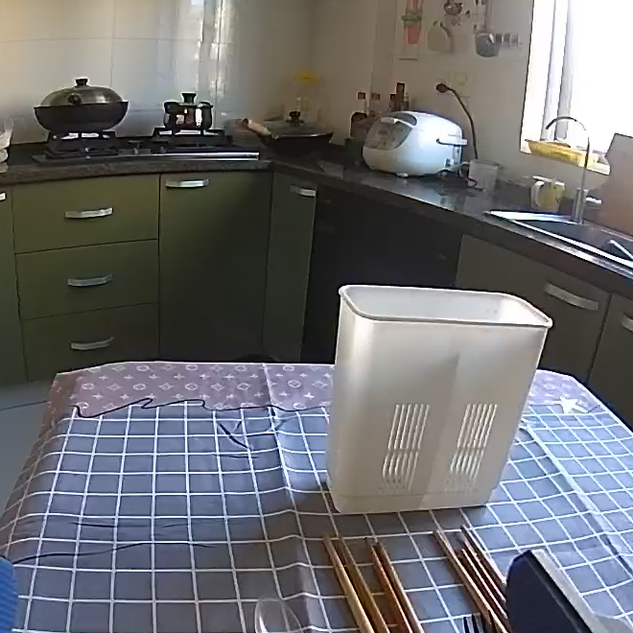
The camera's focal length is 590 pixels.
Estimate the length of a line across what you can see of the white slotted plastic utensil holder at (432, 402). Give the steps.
Real size ~ 16.7 cm
Edge pixels: (428, 511), (446, 289)
Apparent size = sqrt((446 - 428)**2 + (511 - 289)**2) = 223 px
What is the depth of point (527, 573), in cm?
9.8
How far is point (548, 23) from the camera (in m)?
1.438
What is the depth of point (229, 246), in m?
1.986
